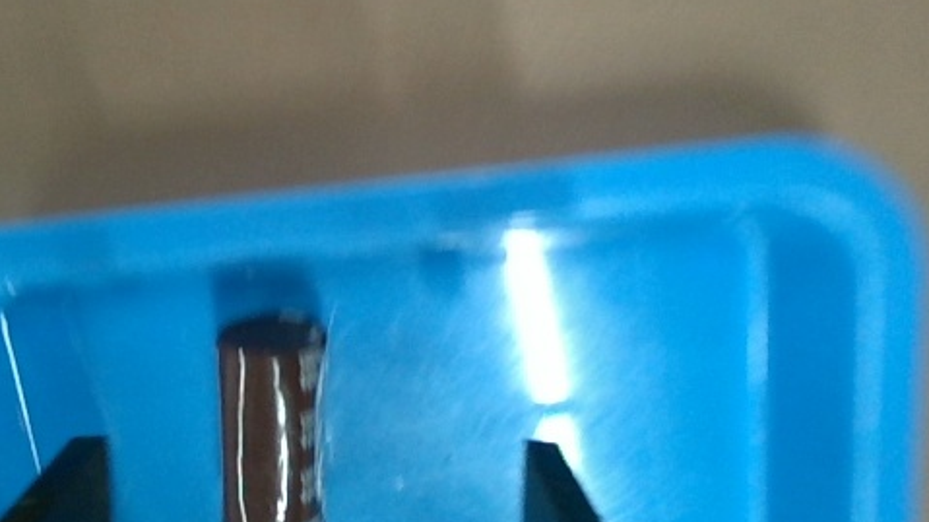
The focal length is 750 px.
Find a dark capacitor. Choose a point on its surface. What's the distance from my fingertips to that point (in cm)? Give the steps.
Where the fingertips would meet: pixel (315, 486), depth ≈ 16.4 cm
Dark capacitor: pixel (268, 437), depth ≈ 18.9 cm
Forward = object depth − fingertip depth = 18.9 − 16.4 = 2.5 cm
Right of the fingertips ≈ -1.3 cm
Down from the fingertips ≈ -0.3 cm
Straight-line distance = √(forward² + right² + down²) = √(2.5² + (-1.3)² + (-0.3)²) = 2.8 cm
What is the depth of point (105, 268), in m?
0.176
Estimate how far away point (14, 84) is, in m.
0.202
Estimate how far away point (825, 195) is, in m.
0.167
